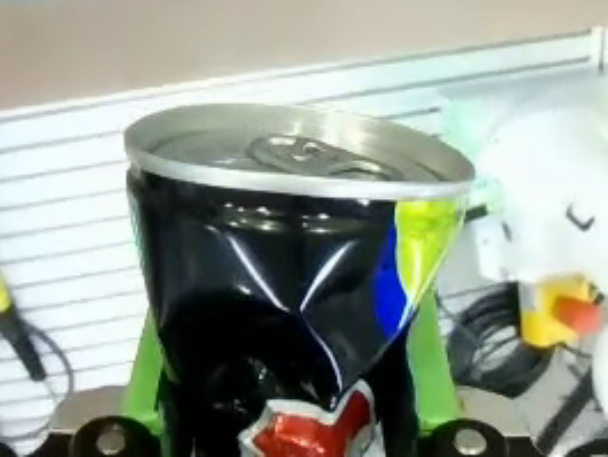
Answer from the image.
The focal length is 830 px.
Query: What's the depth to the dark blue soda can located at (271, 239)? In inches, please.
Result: around 4 inches
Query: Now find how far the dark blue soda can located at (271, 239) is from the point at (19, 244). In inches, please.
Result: around 29 inches
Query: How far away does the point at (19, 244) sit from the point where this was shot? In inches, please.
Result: around 31 inches
